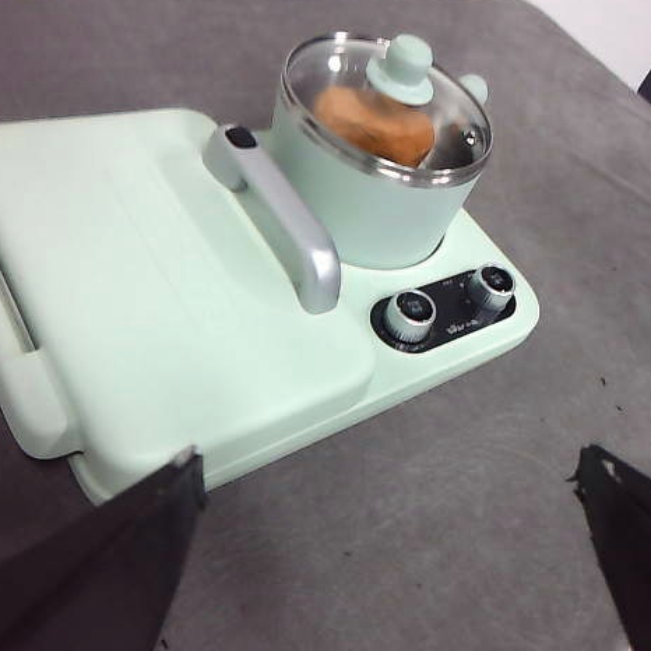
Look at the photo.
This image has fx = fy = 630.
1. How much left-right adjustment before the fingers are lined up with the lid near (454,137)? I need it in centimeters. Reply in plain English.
In the left-right direction, the lid near (454,137) is displaced from the claw by 4.5 cm right.
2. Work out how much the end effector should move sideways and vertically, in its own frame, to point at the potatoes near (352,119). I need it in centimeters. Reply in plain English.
The sideways and vertical offset from the gripper's axis to the potatoes near (352,119) is 2.8 cm left and 4.5 cm up.
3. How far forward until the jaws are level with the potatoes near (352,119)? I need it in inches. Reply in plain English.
Depth-wise, along the approach, the potatoes near (352,119) lies in front of the fingers by 14.1 in.
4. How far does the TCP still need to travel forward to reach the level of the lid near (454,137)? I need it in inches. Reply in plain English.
Along where the gripper points, the separation between its tips and the lid near (454,137) is 14.9 in.
